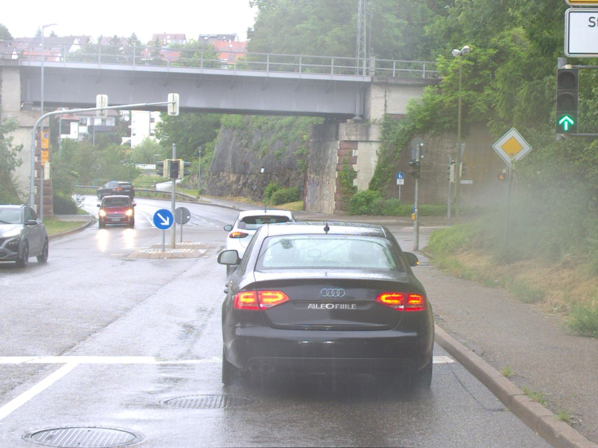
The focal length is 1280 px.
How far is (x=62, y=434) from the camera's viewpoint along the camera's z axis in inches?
338

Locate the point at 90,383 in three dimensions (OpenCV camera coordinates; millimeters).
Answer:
(-1771, 1343, 10887)

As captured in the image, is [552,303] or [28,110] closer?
[552,303]

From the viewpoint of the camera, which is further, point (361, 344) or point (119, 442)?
point (361, 344)

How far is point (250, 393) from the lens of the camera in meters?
10.4

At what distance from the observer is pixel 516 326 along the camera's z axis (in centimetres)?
1581

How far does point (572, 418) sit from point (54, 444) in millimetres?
3428

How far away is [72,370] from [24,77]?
2413 inches

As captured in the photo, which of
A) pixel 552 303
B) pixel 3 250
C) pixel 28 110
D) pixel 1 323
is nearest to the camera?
pixel 1 323

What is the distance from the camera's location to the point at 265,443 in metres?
8.41

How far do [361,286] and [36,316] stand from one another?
29.5 ft

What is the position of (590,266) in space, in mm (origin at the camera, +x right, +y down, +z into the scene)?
(4868, 705, 21380)

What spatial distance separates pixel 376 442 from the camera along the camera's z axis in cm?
954

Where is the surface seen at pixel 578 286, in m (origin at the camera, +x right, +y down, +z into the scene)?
(4.31, 0.95, 19.72)

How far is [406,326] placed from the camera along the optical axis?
969cm

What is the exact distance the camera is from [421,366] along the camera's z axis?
9.67m

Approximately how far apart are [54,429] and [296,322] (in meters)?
2.02

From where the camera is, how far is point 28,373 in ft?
38.1

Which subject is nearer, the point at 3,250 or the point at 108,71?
the point at 3,250

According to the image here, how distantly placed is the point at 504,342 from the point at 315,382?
447 cm

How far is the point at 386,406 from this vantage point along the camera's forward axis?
971 cm

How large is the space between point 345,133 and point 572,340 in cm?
6351

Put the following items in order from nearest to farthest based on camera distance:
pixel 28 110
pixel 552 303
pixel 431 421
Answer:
1. pixel 431 421
2. pixel 552 303
3. pixel 28 110
